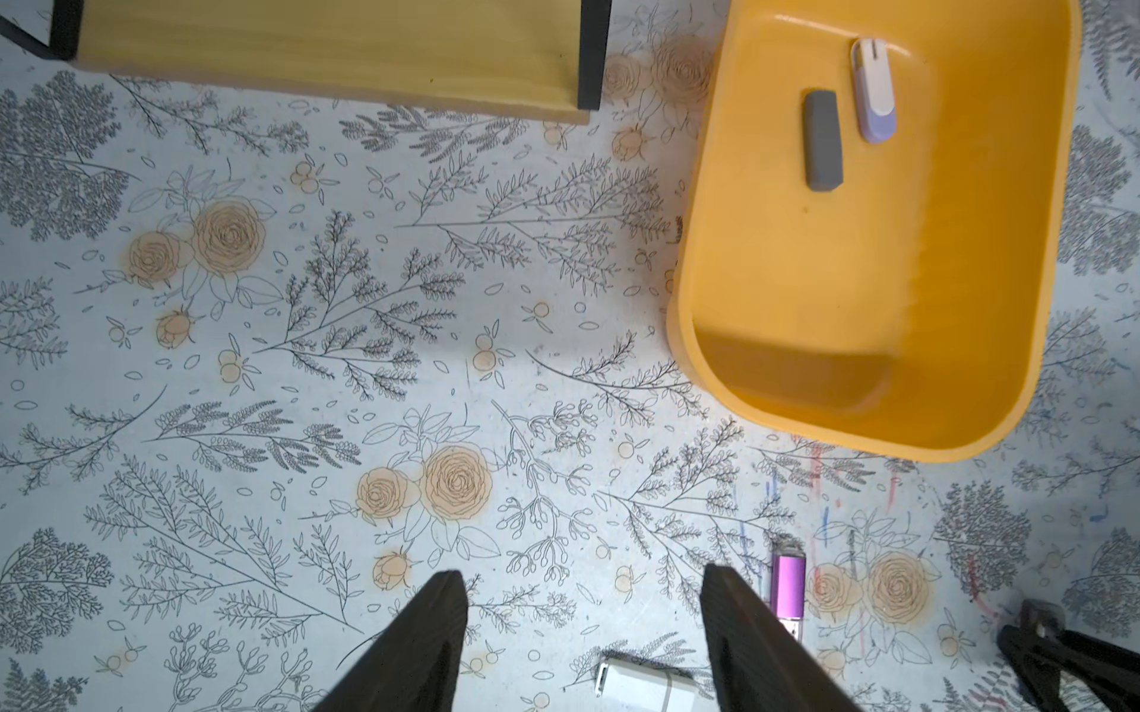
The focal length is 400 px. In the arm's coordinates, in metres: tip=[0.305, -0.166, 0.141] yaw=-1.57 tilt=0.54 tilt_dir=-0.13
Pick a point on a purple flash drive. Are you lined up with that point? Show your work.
Purple flash drive: pixel (789, 565)
Where the gripper would land: (558, 471)
Offset right in the image ≈ 0.129 m
Offset up in the image ≈ -0.049 m
Image right, in the arm's axes = (cos(yaw), sin(yaw)) = (cos(-1.57), sin(-1.57)) = (0.001, -1.000)
Image up, in the arm's axes = (-sin(yaw), cos(yaw)) = (1.000, 0.001)
Move = offset right · image right + offset up · image up = 0.129 · (0.001, -1.000) + (-0.049) · (1.000, 0.001) = (-0.049, -0.129) m
Goal = tip + move = (0.305, -0.166) + (-0.049, -0.129) = (0.256, -0.295) m
Distance to move = √((-0.049)² + (-0.129)²) = 0.138 m
Lined up (within 0.02 m)? 0.138 ≥ 0.02, so no
